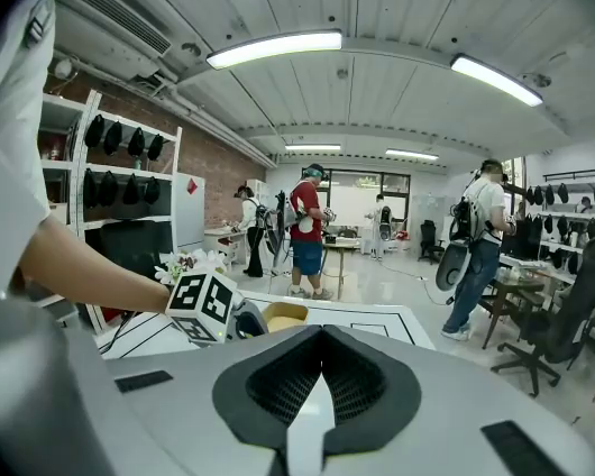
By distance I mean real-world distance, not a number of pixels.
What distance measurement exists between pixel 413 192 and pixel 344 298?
373.9 cm

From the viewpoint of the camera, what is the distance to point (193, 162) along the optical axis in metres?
2.734

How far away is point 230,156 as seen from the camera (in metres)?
3.737

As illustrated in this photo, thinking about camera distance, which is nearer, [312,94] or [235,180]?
[312,94]

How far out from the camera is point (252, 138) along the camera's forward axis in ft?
12.304

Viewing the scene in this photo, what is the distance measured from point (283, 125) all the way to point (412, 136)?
2.705m

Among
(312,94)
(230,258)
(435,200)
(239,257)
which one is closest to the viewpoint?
(312,94)

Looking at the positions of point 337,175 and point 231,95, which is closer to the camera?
point 231,95

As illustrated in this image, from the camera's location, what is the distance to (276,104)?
8.471ft

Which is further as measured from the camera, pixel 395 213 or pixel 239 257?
pixel 395 213

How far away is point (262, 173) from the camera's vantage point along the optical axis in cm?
492.7

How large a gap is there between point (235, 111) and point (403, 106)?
296.2 centimetres

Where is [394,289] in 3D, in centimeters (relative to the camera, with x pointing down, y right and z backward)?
(80.4, 150.6, -232.0)

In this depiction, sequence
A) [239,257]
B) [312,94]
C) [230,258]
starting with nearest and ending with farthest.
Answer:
1. [312,94]
2. [230,258]
3. [239,257]

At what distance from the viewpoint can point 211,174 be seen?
10.553ft

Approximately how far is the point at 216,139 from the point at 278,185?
2013 millimetres

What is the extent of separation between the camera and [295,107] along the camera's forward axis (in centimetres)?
262.3

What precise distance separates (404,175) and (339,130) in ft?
7.446

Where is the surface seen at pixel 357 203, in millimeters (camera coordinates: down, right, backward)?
(-924, 1575, -4274)

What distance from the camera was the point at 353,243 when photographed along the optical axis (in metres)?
2.188

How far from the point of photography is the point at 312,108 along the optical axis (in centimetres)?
259.1

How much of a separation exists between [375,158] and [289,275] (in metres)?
3.693

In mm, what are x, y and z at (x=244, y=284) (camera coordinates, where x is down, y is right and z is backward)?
(746, -874, -2683)
